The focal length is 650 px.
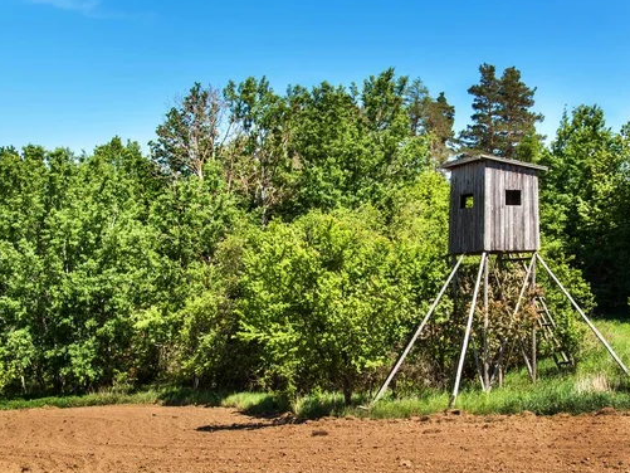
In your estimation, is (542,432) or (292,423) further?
(292,423)

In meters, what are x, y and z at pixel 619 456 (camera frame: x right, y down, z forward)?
(6.17, 4.45, 13.31)

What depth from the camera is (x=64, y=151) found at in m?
43.5

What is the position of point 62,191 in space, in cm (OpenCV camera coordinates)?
(-1398, -247, 3604)

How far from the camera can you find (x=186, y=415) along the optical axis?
24288mm

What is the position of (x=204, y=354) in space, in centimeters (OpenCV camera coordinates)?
(-484, 514, 2857)

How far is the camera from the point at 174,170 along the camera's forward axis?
45.4m

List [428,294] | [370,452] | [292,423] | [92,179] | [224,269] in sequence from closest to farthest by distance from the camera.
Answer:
[370,452] < [292,423] < [428,294] < [224,269] < [92,179]

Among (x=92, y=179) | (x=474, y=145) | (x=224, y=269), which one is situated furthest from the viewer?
(x=474, y=145)

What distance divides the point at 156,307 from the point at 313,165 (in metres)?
17.2

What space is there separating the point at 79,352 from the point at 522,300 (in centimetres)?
2030

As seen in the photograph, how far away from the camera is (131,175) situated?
4751 cm

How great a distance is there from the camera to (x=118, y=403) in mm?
29580

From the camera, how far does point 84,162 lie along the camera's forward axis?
4293 cm

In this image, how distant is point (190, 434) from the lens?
19827 millimetres

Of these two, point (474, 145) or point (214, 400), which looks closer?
point (214, 400)

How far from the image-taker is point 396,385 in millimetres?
23229

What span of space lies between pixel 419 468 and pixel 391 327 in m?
8.09

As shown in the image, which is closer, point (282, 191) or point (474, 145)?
point (282, 191)

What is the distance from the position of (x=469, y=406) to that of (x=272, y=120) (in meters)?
30.1

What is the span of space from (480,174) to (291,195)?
23647 mm

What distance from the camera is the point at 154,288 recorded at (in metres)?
32.0

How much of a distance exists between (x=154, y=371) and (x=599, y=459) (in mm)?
25064
